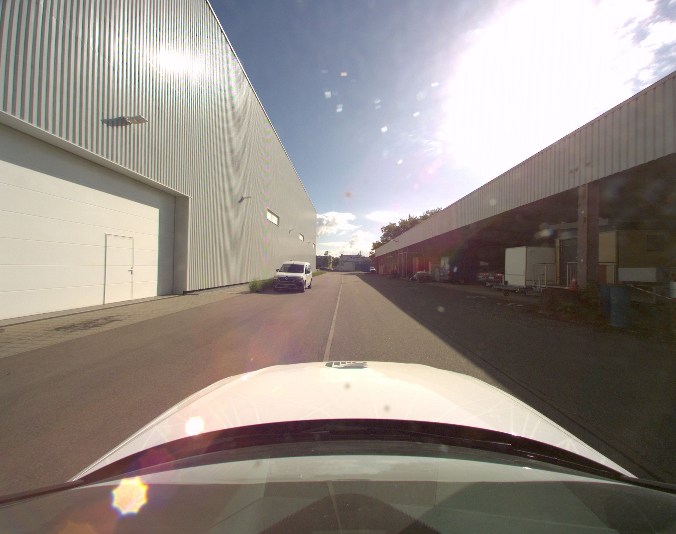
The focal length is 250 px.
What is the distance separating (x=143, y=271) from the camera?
9743 millimetres

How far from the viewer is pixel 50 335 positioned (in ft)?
15.9

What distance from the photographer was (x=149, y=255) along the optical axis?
10039 millimetres

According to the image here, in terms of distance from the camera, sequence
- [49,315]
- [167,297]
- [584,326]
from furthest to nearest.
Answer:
[167,297] → [49,315] → [584,326]

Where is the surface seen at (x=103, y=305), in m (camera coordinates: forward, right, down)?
(8.05, -7.61, 1.26)

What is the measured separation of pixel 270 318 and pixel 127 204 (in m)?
6.94

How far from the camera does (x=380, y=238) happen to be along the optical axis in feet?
213

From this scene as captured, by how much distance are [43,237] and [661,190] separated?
23.1 meters

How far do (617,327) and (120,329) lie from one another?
11024mm

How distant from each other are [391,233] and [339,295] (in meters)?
52.7

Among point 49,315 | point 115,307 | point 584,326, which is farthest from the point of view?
point 115,307

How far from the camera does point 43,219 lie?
21.4 ft

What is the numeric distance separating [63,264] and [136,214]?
303 centimetres

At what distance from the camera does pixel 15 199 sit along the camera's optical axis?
19.6 feet

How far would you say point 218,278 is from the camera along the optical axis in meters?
14.2

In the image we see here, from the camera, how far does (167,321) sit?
6.39 metres

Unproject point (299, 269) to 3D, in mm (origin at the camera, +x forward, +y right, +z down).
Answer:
(16607, -2823, 275)

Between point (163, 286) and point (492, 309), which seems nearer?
point (492, 309)

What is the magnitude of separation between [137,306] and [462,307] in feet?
36.1

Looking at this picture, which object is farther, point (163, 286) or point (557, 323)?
point (163, 286)

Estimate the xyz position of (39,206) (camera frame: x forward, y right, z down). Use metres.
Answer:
(6.46, -7.73, -1.49)

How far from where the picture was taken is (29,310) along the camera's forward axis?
627 cm

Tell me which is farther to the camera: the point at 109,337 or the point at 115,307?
the point at 115,307
